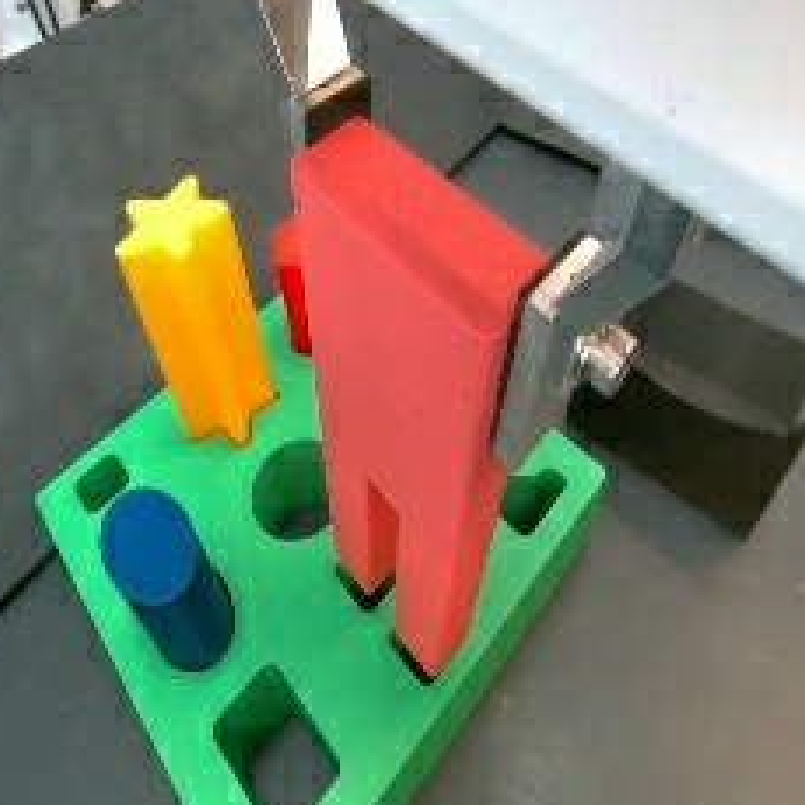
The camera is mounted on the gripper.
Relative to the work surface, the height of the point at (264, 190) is 6 centimetres.
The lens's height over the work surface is 29 centimetres.
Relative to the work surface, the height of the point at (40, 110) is 14 centimetres.
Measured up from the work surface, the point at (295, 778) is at 0 centimetres.
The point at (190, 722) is 5 centimetres above the work surface.
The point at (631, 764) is 0 centimetres above the work surface.
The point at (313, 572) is 5 centimetres above the work surface.
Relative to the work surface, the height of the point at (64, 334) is 7 centimetres.
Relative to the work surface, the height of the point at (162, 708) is 5 centimetres.
